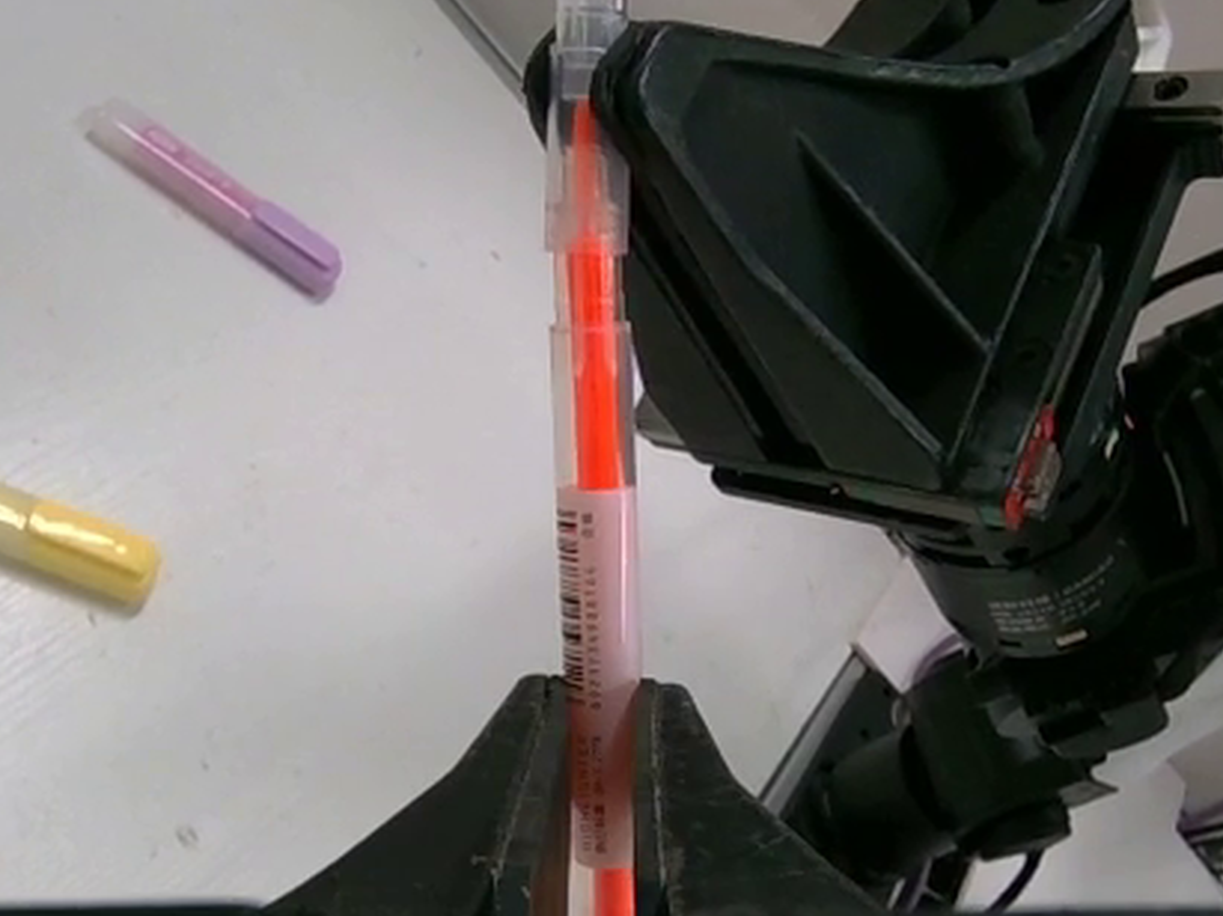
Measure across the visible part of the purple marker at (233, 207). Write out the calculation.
Physical span ≈ 12.1 cm
Endpoints: (97, 110), (334, 279)
Span in the image = √((334 − 97)² + (279 − 110)²) = 291 px
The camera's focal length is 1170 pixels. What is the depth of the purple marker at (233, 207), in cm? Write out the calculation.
Distance = focal length × physical span / span in the image = 1170 × 12.1 / 291 = 48.6 cm
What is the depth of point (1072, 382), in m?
0.189
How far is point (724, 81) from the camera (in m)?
0.140
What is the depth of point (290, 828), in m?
0.406
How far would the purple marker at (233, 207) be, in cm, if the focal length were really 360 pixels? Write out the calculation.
Distance = focal length × physical span / span in the image = 360 × 12.1 / 291 = 15.0 cm
